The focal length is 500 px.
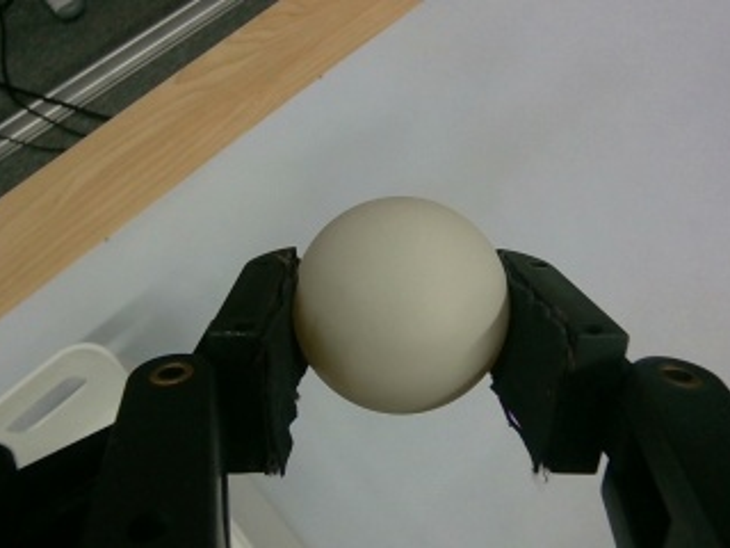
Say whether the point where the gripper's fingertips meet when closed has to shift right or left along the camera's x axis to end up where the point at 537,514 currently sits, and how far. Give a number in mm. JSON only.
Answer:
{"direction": "right", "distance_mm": 96}

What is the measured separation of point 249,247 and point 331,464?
15.2 centimetres

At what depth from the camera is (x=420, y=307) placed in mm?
83

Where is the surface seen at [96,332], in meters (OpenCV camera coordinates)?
(-0.178, 0.039, 0.322)

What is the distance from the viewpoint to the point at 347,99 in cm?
37.6

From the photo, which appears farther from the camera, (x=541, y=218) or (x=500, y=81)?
(x=500, y=81)

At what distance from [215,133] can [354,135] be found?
0.12 m

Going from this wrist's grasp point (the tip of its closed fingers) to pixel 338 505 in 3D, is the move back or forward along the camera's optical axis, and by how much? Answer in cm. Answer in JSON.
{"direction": "forward", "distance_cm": 18.0}

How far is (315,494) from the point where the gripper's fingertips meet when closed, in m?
0.22

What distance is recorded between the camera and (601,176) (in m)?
0.36

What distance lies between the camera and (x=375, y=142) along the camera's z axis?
1.199ft

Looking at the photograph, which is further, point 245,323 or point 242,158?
point 242,158

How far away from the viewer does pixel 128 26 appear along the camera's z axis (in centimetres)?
117.6

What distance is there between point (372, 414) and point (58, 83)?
1.21 metres

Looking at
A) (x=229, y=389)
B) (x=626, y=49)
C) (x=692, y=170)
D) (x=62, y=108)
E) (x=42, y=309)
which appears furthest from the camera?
(x=62, y=108)

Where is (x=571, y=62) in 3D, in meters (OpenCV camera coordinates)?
(0.160, -0.164, 0.387)

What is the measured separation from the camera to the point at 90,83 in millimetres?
1117

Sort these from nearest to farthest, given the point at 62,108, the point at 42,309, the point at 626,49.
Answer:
the point at 42,309
the point at 626,49
the point at 62,108

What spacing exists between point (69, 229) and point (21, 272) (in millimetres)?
46

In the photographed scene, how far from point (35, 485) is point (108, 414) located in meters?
0.27

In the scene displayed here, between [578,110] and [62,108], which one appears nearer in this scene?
[578,110]

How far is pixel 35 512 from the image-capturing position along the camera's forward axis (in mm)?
58

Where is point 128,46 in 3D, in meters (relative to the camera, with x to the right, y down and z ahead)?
(-0.552, -0.531, 1.133)

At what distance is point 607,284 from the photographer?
1.103ft

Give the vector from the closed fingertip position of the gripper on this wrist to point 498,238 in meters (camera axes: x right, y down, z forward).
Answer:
(0.086, -0.032, 0.231)

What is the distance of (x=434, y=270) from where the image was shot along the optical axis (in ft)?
0.28
